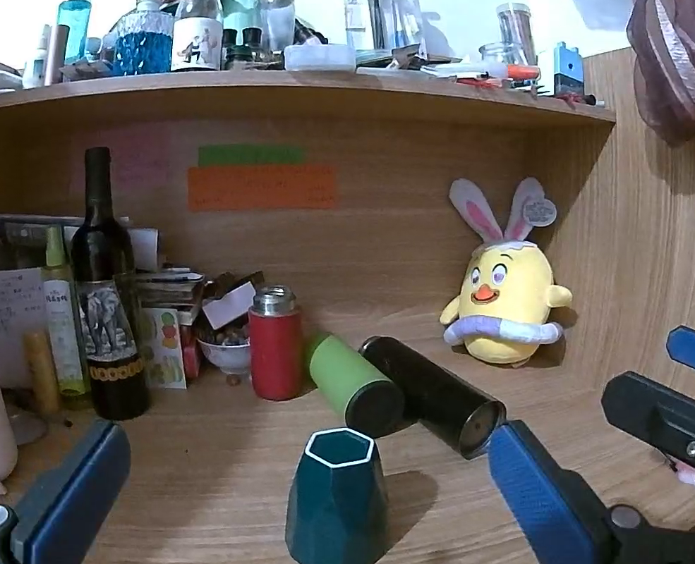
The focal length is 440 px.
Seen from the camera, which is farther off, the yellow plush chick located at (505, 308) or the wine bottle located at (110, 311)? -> the yellow plush chick
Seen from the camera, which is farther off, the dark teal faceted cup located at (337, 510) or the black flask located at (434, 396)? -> the black flask
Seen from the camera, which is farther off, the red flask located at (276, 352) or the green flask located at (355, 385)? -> the red flask
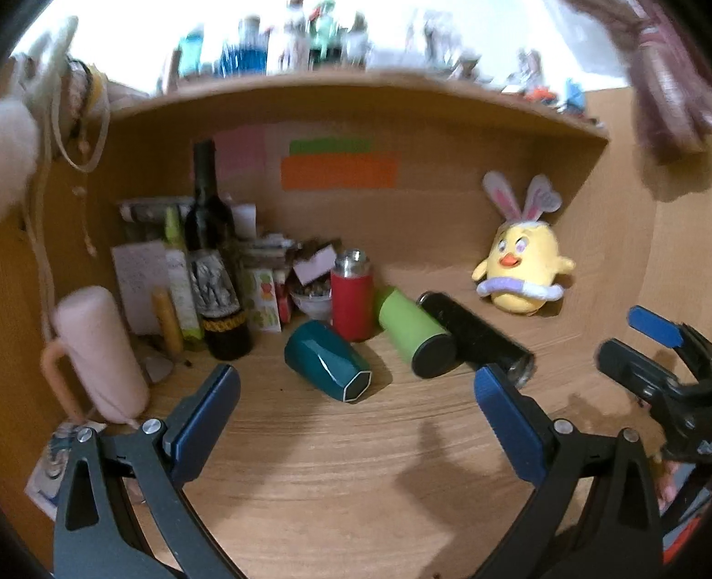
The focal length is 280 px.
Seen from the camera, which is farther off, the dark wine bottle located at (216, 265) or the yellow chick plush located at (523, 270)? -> the yellow chick plush
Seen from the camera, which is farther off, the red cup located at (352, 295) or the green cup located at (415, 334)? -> the red cup
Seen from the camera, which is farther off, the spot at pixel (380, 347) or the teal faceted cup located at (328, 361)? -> the spot at pixel (380, 347)
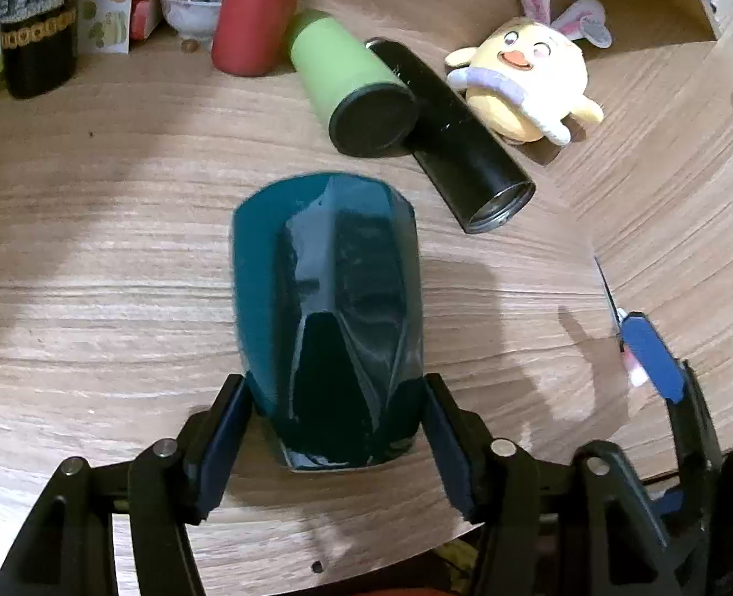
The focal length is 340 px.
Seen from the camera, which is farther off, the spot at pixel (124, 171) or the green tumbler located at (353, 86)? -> the green tumbler located at (353, 86)
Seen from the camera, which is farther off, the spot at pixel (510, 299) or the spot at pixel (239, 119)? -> the spot at pixel (510, 299)
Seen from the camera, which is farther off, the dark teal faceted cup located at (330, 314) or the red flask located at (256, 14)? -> the red flask
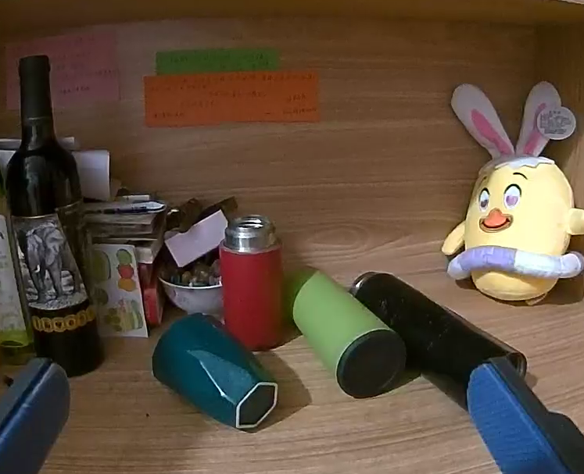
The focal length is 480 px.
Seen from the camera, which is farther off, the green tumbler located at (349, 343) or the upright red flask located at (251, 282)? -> the upright red flask
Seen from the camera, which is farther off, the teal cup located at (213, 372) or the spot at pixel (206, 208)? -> the spot at pixel (206, 208)
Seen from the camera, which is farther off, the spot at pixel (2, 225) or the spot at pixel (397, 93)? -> the spot at pixel (397, 93)
